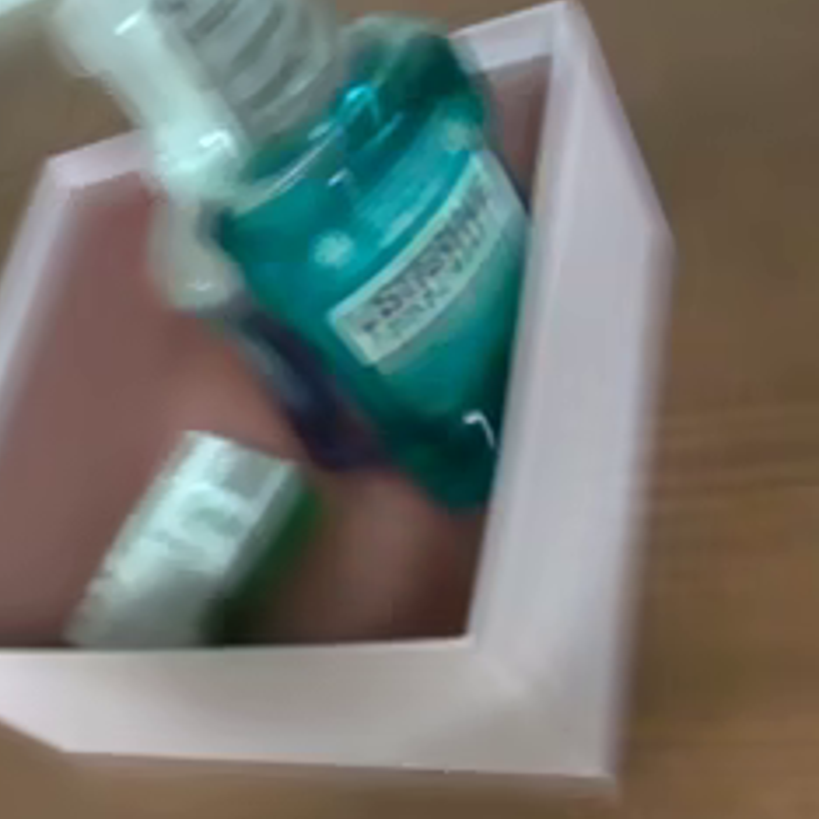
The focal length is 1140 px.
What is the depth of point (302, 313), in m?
0.291
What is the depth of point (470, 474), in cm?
34.9
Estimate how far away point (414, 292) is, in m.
0.295
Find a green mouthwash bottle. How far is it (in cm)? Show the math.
Pixel: (316, 120)
Endpoints: (240, 271), (474, 81)
Size in pixels = √((474 − 240)² + (271 − 81)²) = 301 px
Actual size ≈ 7.3 cm
Distance from the camera = focal length × actual size / size in pixels = 1140 × 7.3 / 301 = 27.6 cm
